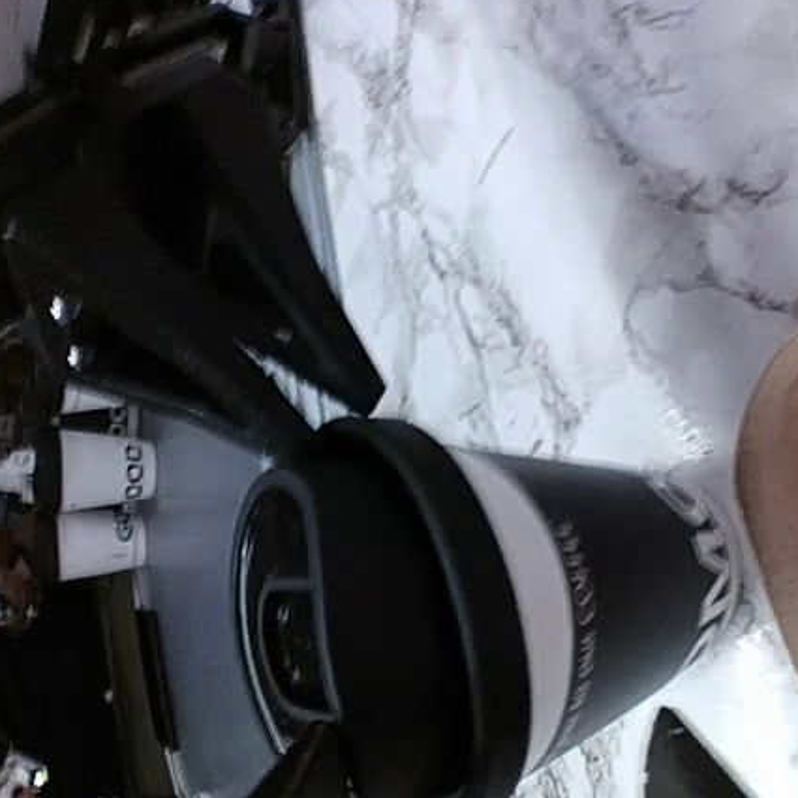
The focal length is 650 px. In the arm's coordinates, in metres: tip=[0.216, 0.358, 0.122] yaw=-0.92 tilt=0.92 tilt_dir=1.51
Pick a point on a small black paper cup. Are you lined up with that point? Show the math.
Small black paper cup: pixel (541, 575)
Where the gripper would land if lowered straight down: (500, 746)
Offset right in the image ≈ 0.000 m
Offset up in the image ≈ 0.026 m
Image right, in the arm's axes = (cos(yaw), sin(yaw)) = (cos(-0.92), sin(-0.92)) = (0.606, -0.796)
Image up, in the arm's axes = (-sin(yaw), cos(yaw)) = (0.796, 0.606)
Move = offset right × image right + offset up × image up = 0.000 × (0.606, -0.796) + 0.026 × (0.796, 0.606) = (0.021, 0.016) m
New position = tip + move = (0.216, 0.358) + (0.021, 0.016) = (0.237, 0.374) m
Distance to move = √(0.021² + 0.016²) = 0.026 m
Lined up (within 0.02 m)? 0.026 ≥ 0.02, so no
